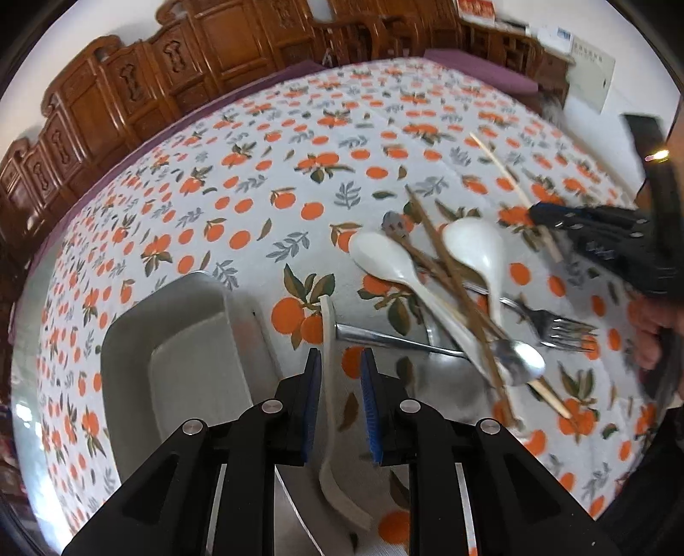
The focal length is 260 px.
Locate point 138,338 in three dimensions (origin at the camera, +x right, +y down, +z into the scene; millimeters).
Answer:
(-162, 38, 162)

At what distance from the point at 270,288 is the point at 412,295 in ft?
0.35

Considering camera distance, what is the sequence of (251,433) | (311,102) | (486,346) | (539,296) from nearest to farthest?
1. (251,433)
2. (486,346)
3. (539,296)
4. (311,102)

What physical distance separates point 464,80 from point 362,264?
0.51 meters

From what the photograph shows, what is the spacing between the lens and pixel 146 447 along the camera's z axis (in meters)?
0.13

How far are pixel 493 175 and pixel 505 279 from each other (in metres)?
0.13

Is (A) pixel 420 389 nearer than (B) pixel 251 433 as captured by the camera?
No

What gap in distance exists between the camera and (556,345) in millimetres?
143

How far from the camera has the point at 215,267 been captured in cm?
21.5

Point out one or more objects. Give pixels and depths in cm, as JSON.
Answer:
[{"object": "steel fork", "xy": [556, 329], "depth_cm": 14.8}, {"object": "steel spoon", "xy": [520, 362], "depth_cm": 12.7}, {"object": "orange-print tablecloth", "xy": [257, 180], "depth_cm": 26.3}, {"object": "metal tray", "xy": [188, 342], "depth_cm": 18.1}, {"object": "cream plastic fork", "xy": [328, 385], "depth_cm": 15.9}]

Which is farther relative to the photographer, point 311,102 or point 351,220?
point 311,102

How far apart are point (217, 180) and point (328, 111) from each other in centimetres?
18.9

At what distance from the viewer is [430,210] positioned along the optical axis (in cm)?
21.1

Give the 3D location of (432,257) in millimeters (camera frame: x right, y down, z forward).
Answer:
(68, -25, 189)

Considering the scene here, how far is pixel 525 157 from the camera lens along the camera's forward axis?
0.24 metres

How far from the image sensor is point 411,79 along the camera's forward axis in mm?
368

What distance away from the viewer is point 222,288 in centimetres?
14.6

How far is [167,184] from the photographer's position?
306mm
